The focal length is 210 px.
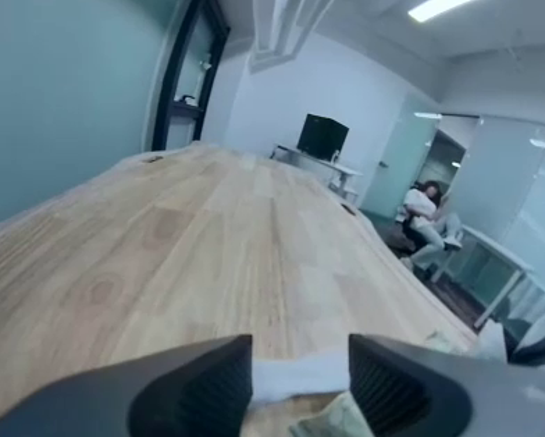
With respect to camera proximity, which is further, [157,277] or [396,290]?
[396,290]

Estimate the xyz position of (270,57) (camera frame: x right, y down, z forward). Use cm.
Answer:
(-9.7, -244.9, 281.2)

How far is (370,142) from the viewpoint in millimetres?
3384

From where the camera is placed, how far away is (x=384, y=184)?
367.4 cm

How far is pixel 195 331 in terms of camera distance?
168 mm

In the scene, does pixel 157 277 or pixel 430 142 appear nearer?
pixel 157 277

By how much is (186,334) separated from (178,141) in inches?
83.08

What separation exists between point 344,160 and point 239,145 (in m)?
1.769

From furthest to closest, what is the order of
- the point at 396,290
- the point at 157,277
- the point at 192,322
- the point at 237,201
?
1. the point at 237,201
2. the point at 396,290
3. the point at 157,277
4. the point at 192,322

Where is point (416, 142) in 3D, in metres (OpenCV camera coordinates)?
(2.740, -1.538, 3.401)

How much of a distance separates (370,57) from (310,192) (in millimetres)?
3649

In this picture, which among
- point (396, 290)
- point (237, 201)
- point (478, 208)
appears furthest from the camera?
point (478, 208)

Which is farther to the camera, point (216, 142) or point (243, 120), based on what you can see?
point (243, 120)

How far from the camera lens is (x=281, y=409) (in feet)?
0.396

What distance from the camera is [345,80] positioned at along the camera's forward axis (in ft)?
9.780

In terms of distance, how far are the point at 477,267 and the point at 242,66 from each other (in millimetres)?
3776

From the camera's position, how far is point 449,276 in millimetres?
2299

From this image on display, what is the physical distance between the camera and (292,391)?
13.4 centimetres

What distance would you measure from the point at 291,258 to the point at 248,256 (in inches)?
2.70

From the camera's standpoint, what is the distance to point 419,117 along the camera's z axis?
3245 millimetres

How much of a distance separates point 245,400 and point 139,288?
0.162 meters

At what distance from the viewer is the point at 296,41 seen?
2.563 m

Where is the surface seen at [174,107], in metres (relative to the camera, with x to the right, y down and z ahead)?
(-0.755, -0.837, 1.466)
